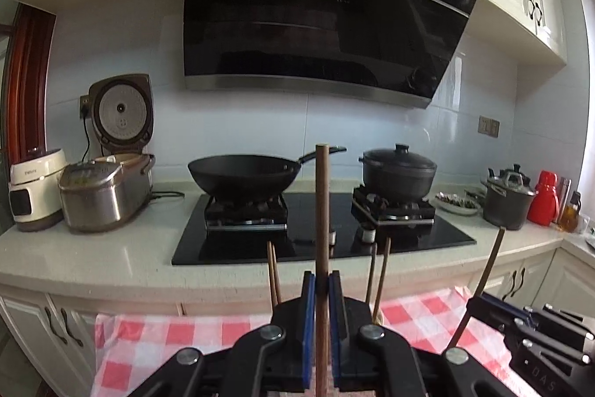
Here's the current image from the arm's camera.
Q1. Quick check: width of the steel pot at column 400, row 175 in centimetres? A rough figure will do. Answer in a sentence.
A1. That'd be about 23 cm.

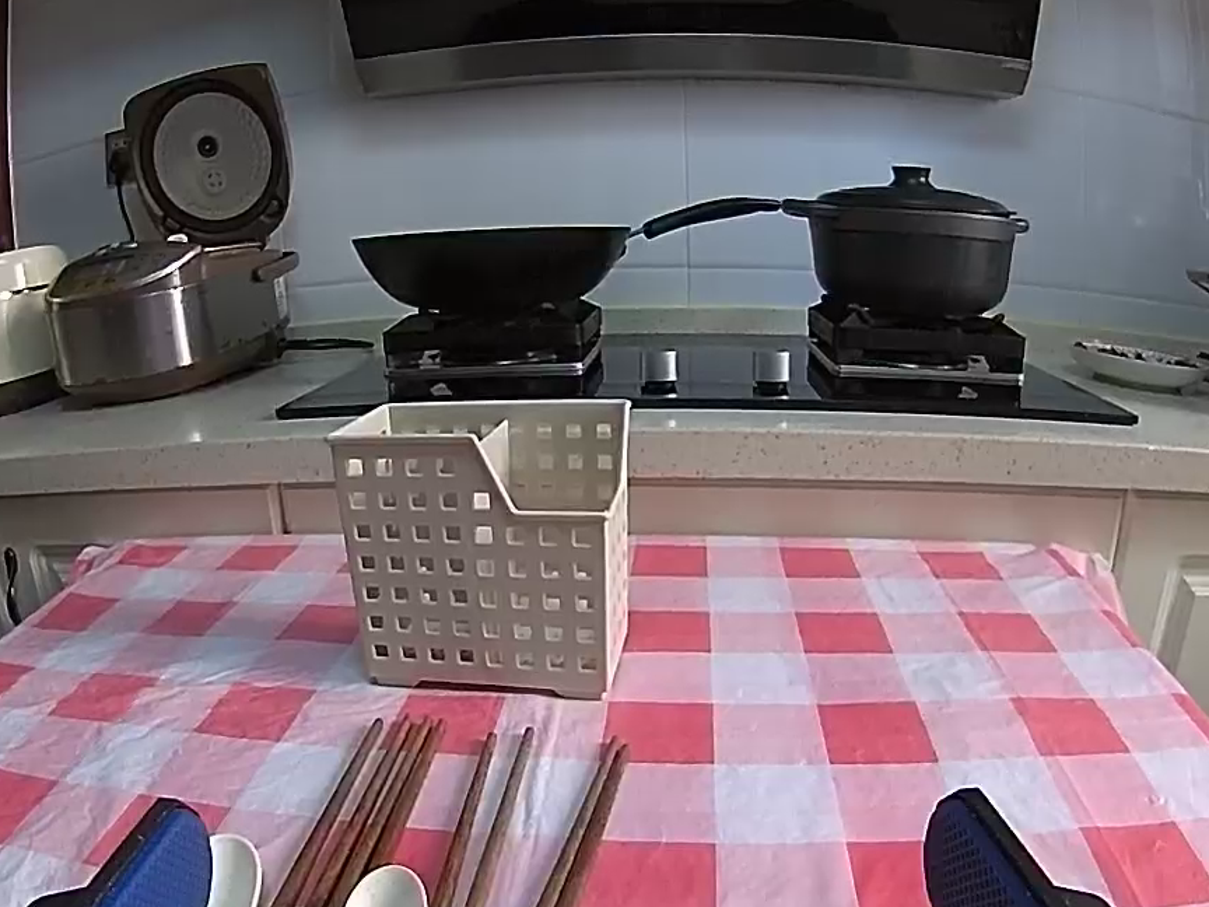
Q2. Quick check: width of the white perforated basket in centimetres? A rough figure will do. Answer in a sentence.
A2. That'd be about 15 cm.

